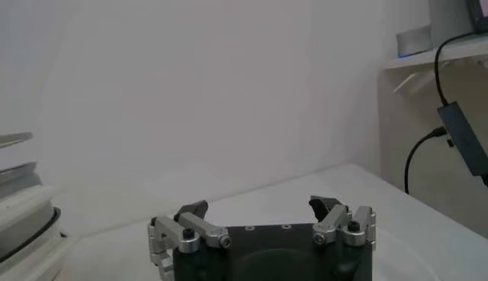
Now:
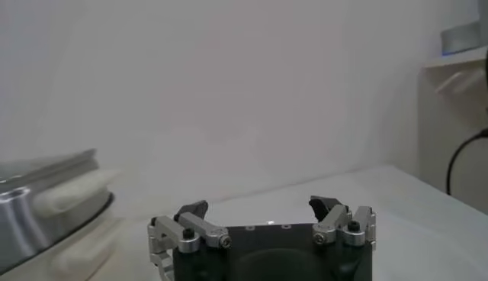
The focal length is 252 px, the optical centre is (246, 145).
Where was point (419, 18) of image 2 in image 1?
[377, 22]
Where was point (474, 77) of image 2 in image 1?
[427, 78]
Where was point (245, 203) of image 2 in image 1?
[212, 208]
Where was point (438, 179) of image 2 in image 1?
[397, 177]
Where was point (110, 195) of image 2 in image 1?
[55, 210]
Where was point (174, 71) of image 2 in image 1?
[134, 72]
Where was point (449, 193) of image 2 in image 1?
[408, 191]
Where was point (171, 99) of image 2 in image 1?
[131, 102]
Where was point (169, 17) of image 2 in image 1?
[125, 15]
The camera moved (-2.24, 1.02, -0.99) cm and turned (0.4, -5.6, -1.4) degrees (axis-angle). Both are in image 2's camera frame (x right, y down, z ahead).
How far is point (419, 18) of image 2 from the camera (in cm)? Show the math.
In image 1: (377, 22)
Lens distortion: small
Corrected for the turn = (377, 22) rotated by (-0.4, 5.6, 1.4) degrees = (413, 21)
Shift in x = 413 − 419 = -6 px, too small to triangulate
Estimated depth ≈ 54.3 cm
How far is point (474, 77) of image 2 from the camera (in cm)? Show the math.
In image 1: (427, 78)
Lens distortion: small
Corrected for the turn = (427, 78) rotated by (-0.4, 5.6, 1.4) degrees = (469, 80)
Shift in x = 469 − 474 = -5 px, too small to triangulate
Estimated depth ≈ 51.0 cm
